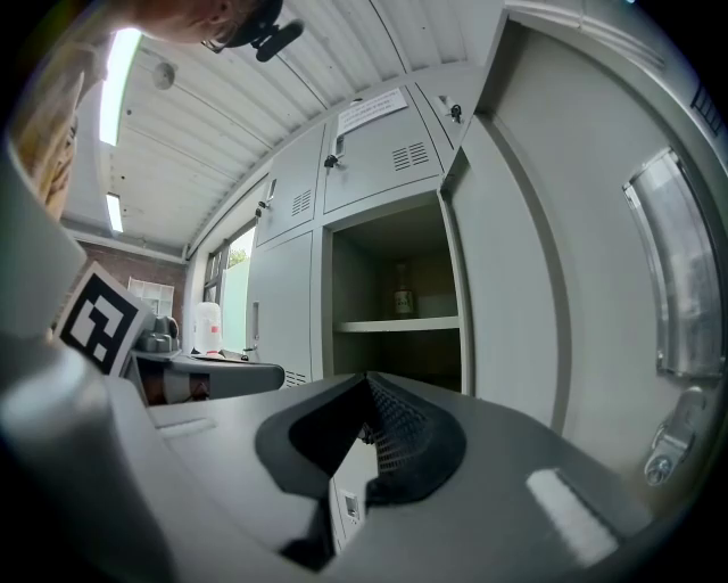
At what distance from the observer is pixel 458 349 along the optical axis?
1.749 feet

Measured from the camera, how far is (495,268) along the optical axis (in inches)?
5.90

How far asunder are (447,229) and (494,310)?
0.134 m

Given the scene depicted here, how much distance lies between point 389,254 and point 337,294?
0.295 meters

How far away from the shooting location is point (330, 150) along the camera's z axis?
1.278 ft

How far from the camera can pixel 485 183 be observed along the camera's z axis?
0.436 feet

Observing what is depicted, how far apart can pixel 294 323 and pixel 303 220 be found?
0.245 meters

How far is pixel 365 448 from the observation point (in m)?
0.239

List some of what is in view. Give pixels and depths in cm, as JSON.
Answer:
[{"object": "single small bottle", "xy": [404, 293], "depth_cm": 57.9}]

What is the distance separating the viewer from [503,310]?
141mm

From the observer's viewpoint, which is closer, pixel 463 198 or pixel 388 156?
pixel 463 198

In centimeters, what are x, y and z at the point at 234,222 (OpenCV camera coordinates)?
(-190.3, -97.5, 205.2)

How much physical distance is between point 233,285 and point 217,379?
2744 mm

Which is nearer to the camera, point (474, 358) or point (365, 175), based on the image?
point (474, 358)

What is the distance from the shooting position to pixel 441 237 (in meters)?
0.456

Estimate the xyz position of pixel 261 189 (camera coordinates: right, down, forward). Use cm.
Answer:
(-114.2, -109.1, 154.9)

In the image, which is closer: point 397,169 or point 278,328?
point 397,169

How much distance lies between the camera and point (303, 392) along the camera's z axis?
0.077 m
